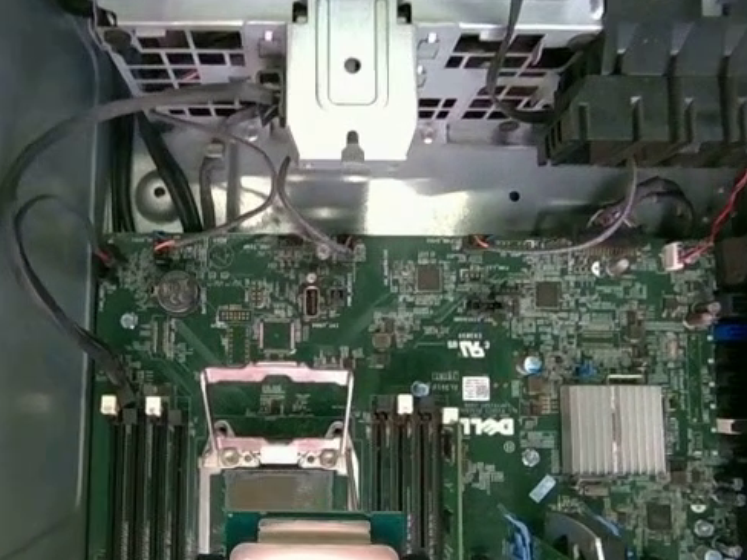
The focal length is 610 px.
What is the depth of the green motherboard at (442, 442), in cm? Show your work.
Real size: about 30.1 cm
Edges: (93, 429), (719, 453)
Size in pixels = sqrt((719 - 93)^2 + (453 - 429)^2) = 626 px
Depth = focal length * real size / size in pixels = 610 * 30.1 / 626 = 29.3 cm
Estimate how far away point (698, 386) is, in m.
0.290
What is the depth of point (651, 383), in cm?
29.1
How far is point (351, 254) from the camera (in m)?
0.285
